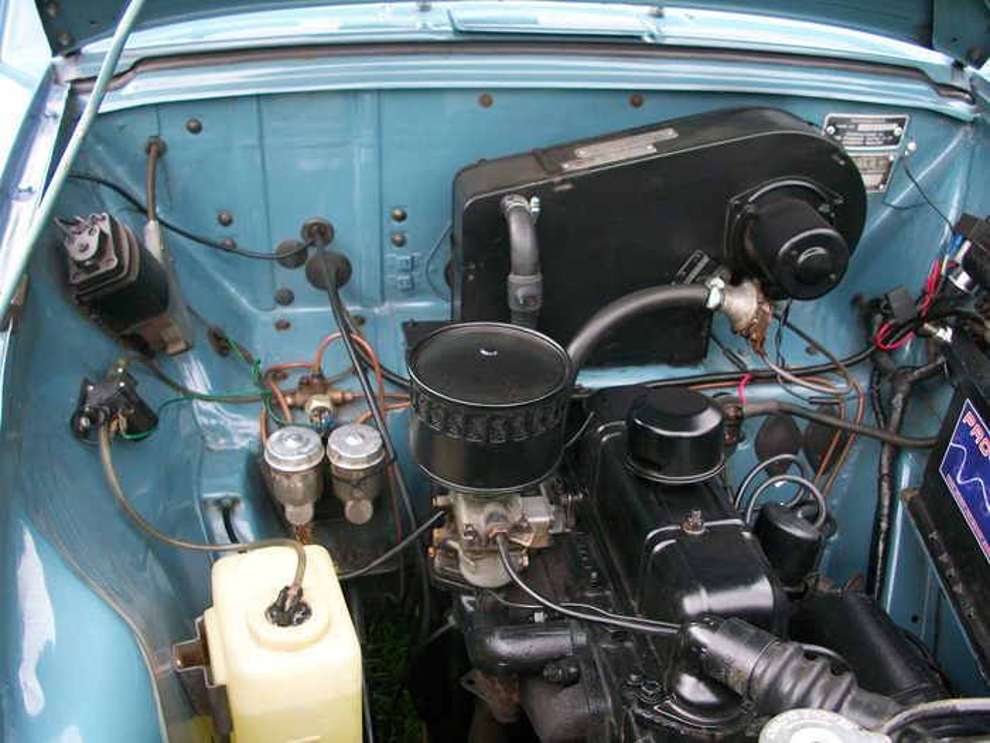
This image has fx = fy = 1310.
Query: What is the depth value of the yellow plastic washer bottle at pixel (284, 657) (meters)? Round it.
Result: 1.11 m
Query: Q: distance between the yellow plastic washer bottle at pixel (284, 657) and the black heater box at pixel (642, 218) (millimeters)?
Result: 628 mm
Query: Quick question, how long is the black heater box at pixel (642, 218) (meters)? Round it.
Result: 0.45 m
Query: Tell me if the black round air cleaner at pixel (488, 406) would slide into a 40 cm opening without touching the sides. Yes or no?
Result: yes
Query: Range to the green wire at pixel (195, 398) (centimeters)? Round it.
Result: 143 cm
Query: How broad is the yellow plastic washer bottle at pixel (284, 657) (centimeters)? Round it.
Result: 13 cm
